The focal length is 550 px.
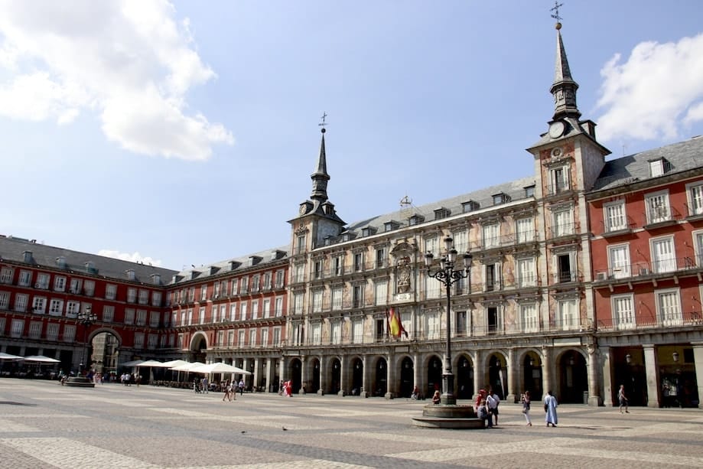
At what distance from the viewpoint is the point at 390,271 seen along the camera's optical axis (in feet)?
156

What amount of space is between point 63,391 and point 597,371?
108 feet

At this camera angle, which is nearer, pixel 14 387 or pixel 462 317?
pixel 14 387

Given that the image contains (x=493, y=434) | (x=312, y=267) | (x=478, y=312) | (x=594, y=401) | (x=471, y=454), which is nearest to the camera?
(x=471, y=454)

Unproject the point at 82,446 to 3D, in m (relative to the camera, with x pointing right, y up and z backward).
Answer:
(-5.45, -4.30, -11.07)

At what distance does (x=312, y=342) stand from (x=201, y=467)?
44.6 m

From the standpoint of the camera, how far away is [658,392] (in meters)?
31.0

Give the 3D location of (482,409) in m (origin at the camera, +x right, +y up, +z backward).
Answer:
(4.53, -6.06, -18.88)

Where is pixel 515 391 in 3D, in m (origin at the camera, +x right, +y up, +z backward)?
(11.17, -10.70, -37.22)

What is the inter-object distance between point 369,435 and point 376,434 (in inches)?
14.7

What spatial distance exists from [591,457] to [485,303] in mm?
29048

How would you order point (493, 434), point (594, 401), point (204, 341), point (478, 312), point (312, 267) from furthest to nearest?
point (204, 341)
point (312, 267)
point (478, 312)
point (594, 401)
point (493, 434)

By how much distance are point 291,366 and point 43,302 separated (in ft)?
105

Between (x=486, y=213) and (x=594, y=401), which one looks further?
(x=486, y=213)

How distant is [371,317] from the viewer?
4838 cm

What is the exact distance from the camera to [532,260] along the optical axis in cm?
3847

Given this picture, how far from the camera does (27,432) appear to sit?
1272 centimetres

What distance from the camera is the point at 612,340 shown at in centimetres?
3309

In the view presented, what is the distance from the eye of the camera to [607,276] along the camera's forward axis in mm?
34281

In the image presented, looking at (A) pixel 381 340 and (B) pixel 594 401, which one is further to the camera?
(A) pixel 381 340

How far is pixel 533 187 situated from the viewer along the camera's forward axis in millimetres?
40625

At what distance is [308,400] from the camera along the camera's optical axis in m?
38.3

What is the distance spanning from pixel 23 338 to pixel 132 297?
1369 cm
